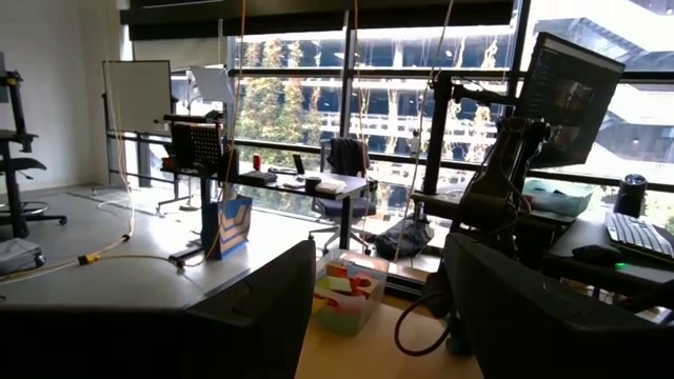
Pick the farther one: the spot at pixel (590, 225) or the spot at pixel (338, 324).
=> The spot at pixel (590, 225), I'd say.
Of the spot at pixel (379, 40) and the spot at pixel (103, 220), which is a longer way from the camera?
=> Looks like the spot at pixel (103, 220).
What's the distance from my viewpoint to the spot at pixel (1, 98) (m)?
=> I'd say 2.22 metres.
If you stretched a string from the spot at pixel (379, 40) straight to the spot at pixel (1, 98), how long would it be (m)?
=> That's roughly 2.89 metres.
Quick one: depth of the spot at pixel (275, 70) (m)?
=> Roughly 3.66 metres.
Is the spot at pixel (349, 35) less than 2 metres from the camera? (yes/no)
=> no
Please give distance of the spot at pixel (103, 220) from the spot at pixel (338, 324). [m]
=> I get 4.05 metres.
